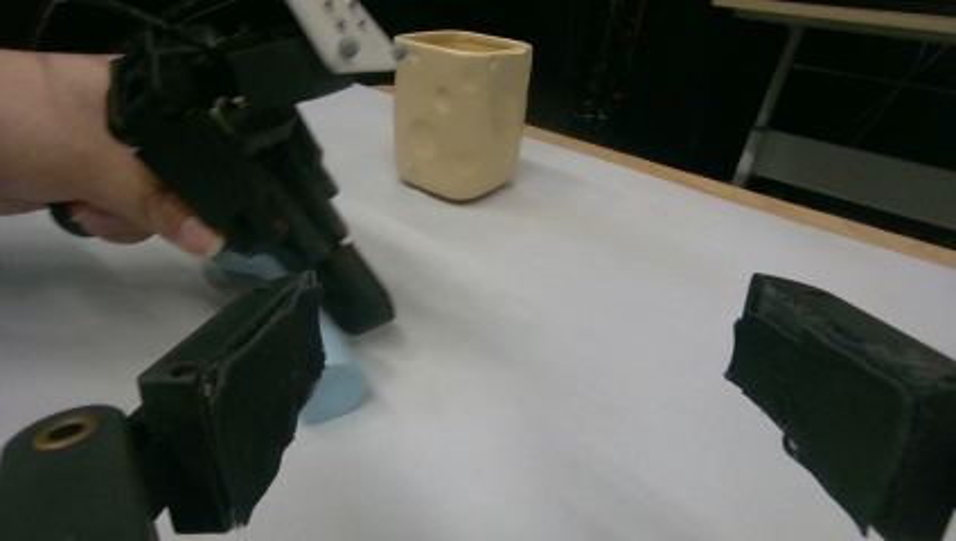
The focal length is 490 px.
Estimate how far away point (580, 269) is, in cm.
31.5
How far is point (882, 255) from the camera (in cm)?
35.9
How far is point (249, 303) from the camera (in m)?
0.08
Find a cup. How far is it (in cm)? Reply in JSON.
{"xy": [463, 73], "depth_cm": 32.4}
